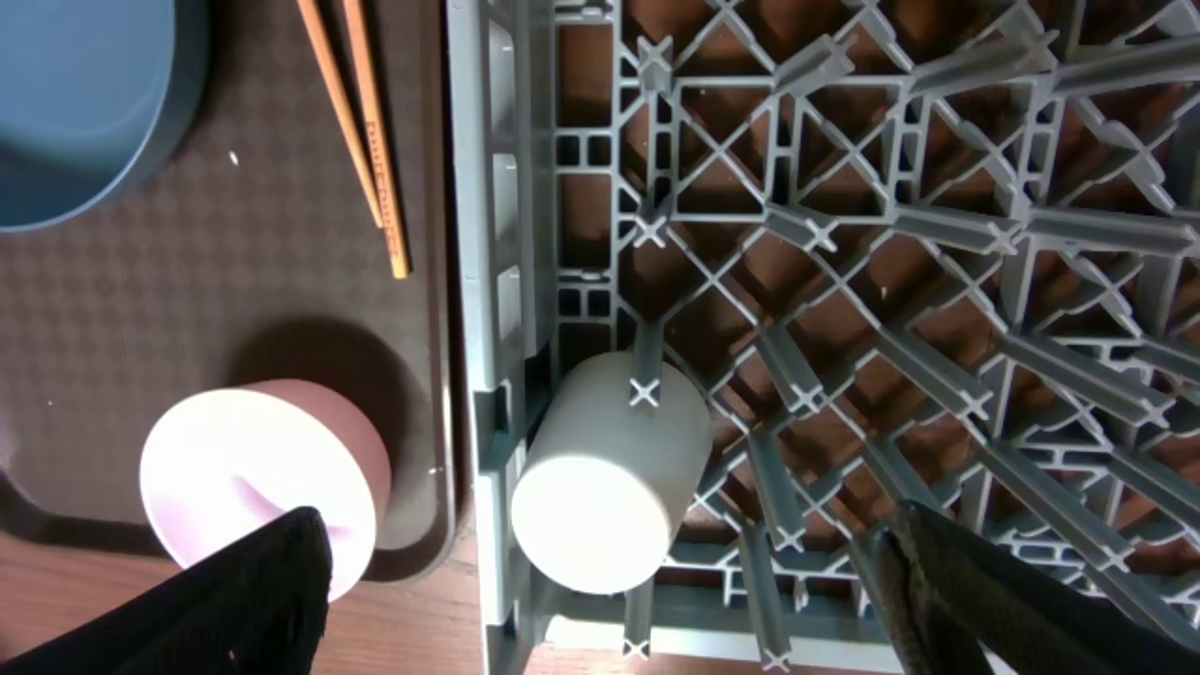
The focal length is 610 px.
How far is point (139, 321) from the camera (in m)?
0.32
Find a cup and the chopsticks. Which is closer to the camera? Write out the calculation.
Cup: at (600, 477), depth: about 20.9 cm
Chopsticks: at (381, 141), depth: about 27.5 cm
Comparison: 20.9 < 27.5
Answer: cup
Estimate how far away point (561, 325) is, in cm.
28.9
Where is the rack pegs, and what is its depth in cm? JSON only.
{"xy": [932, 372], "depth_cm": 23.5}
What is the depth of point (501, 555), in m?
0.23
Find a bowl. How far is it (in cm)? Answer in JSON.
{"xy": [254, 477], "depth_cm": 33.0}
